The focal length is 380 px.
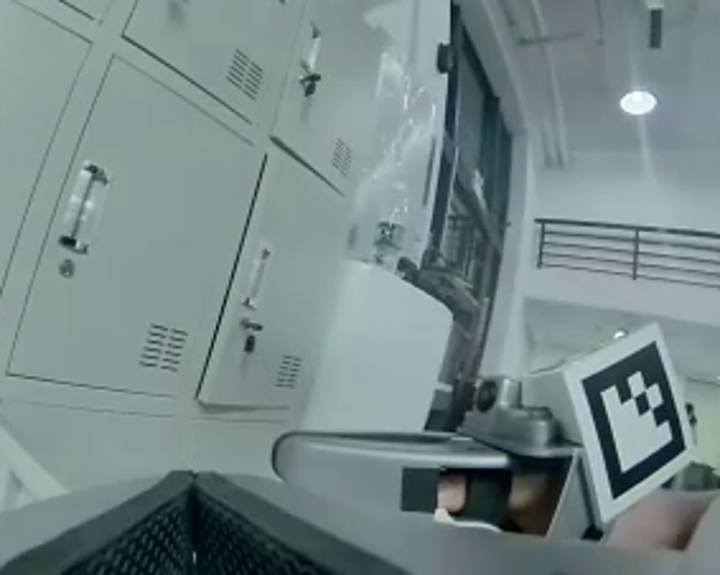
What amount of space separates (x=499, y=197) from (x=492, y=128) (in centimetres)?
88.1

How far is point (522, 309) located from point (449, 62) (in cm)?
376.1

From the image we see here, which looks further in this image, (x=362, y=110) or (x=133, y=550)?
(x=362, y=110)

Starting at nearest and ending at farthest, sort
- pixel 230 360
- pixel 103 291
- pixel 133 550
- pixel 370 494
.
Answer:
pixel 133 550, pixel 370 494, pixel 103 291, pixel 230 360

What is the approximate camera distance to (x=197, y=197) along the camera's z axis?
50.6 cm

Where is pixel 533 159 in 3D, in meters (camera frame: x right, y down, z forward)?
(2.424, -1.678, 5.420)

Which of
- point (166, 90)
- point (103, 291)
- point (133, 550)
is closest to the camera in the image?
point (133, 550)

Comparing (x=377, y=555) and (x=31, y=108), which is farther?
(x=31, y=108)

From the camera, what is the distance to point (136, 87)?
1.309ft

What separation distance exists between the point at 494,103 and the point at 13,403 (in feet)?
19.426

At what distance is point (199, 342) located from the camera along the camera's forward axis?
542mm

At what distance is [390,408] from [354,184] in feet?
1.845

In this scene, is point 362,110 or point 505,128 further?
point 505,128

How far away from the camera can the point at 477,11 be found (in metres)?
4.002

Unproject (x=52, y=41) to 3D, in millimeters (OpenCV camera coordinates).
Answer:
(-320, -296, 295)

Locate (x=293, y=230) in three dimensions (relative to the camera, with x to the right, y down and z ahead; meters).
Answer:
(-0.116, -0.105, 0.702)

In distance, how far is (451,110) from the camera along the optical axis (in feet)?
11.812

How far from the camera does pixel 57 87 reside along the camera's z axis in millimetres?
310

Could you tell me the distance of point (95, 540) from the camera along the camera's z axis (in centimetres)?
5.6

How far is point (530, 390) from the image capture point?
0.714 ft

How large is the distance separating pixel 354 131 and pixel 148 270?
23.08 inches

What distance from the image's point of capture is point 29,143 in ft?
0.960

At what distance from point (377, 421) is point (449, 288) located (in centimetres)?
179.0
